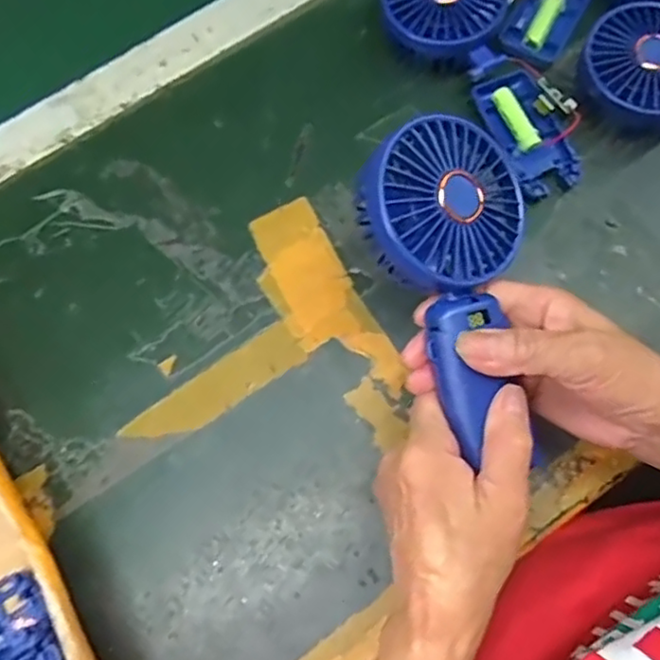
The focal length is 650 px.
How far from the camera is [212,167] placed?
46.2 centimetres

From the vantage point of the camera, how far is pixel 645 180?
0.439 meters

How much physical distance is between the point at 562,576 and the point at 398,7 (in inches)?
15.00

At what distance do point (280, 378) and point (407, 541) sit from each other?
146 millimetres

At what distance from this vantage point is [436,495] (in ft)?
0.997

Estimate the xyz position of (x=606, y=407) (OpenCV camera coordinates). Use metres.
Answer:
(0.136, 0.038, 0.316)

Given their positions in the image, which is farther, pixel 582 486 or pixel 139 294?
pixel 139 294

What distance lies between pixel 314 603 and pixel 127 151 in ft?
1.067

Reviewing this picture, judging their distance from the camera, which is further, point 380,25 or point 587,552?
point 380,25

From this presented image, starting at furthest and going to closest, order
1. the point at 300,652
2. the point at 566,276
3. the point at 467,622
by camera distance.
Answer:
the point at 566,276 > the point at 300,652 > the point at 467,622

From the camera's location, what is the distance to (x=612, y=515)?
1.429 feet

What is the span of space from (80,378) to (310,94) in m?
0.256

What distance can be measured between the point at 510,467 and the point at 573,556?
14.4cm

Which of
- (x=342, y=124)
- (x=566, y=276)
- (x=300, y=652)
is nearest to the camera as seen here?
(x=300, y=652)

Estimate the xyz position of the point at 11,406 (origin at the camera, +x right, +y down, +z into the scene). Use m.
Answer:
(-0.200, 0.048, 0.426)

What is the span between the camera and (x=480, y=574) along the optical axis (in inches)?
11.70

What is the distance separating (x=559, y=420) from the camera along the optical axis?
13.37 inches

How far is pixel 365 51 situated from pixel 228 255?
19.1 cm

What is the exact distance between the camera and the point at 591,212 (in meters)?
0.434

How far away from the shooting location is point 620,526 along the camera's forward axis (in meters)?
0.418

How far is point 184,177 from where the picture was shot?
1.505 ft

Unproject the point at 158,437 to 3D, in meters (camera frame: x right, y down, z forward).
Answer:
(-0.106, 0.067, 0.417)

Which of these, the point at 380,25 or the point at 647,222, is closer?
the point at 647,222
